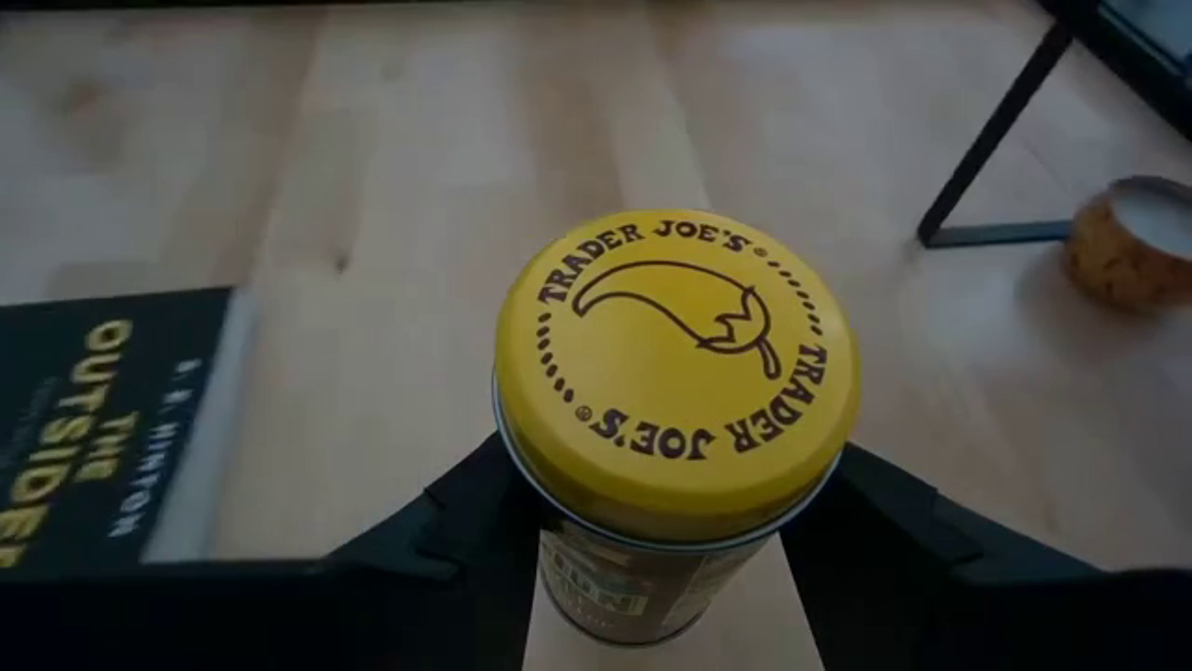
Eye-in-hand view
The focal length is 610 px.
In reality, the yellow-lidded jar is 1.8 in wide.
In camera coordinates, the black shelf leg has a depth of 9.7 in.
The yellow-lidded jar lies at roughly 2.9 in from the camera.
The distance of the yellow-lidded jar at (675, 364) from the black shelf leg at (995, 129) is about 9.7 in.
